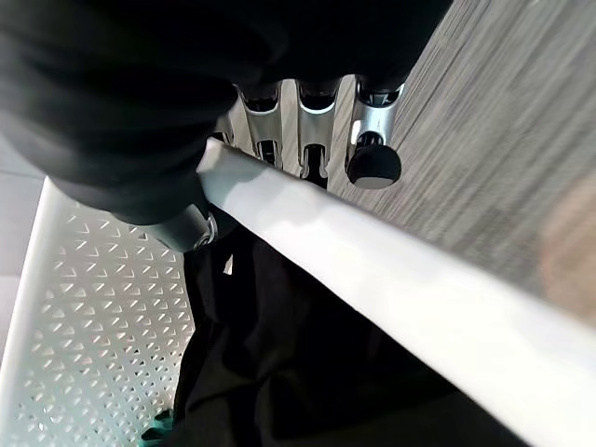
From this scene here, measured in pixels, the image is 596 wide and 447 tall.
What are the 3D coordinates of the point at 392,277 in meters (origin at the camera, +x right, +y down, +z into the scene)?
(0.027, 0.010, 0.072)

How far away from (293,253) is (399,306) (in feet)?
0.108

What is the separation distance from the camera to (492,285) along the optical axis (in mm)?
61

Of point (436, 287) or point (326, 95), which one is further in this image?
point (326, 95)

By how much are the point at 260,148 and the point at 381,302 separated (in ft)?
0.343

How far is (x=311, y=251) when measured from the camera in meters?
0.085

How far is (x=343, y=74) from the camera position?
7.1 centimetres

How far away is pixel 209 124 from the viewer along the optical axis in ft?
0.204

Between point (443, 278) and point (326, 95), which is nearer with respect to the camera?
point (443, 278)

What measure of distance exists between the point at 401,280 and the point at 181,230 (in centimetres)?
6.5

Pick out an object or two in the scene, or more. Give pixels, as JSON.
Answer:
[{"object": "black garment", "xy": [298, 373]}]

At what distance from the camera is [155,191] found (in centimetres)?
6.9

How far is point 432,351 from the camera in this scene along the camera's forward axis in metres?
0.068

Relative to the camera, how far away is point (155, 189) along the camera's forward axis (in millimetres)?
69

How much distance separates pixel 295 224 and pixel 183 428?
0.423 feet

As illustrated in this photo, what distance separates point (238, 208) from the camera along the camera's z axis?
3.94 inches

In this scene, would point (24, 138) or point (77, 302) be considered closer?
point (24, 138)

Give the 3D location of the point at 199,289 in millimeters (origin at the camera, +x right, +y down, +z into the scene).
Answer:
(-53, 32, 184)
